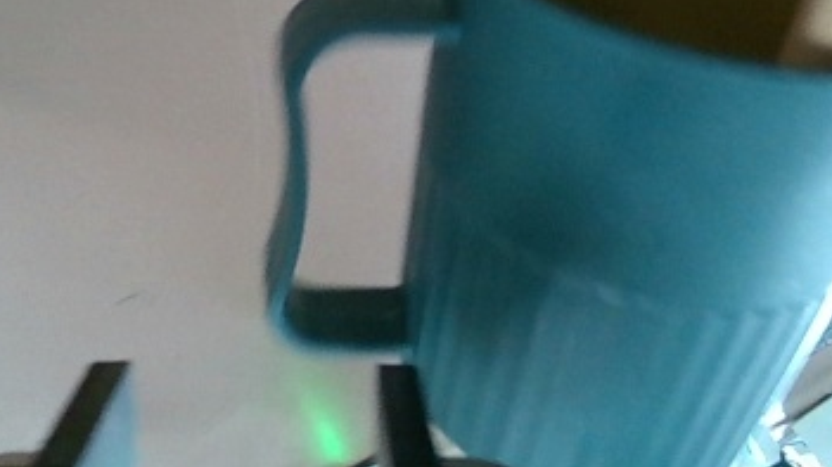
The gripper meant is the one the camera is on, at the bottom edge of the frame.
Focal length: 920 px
Prompt: Describe the move, relative to the hand, that would put the fingertips at the handle at (314, 316).
Response: 0.4 inches right, 0.7 inches up and 0.6 inches forward in the hand's frame.

Prompt: how far to the teal cup from the fingertips
Response: I estimate 3.3 inches.

